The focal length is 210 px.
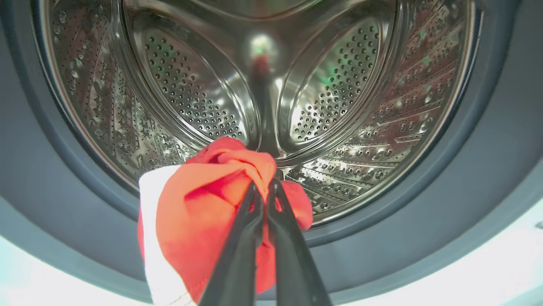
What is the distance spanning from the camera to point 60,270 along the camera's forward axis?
14.8 centimetres

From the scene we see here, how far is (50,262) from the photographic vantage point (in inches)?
5.54

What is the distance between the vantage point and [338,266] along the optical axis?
170 millimetres

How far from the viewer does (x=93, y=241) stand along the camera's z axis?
0.506 feet

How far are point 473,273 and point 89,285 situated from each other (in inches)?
12.95

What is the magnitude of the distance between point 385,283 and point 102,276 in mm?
217

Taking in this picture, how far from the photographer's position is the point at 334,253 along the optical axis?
0.18m

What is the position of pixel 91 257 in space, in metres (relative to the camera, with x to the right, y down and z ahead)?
(-0.141, 0.072, 0.152)

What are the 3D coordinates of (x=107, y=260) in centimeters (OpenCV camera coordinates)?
(-13.1, 7.7, 15.7)

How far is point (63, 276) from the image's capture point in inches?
6.18

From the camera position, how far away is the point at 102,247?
6.19 inches

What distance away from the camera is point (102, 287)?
16.1cm

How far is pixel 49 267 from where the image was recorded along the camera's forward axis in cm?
14.7

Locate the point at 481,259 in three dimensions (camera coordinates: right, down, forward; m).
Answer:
(0.171, 0.078, 0.162)
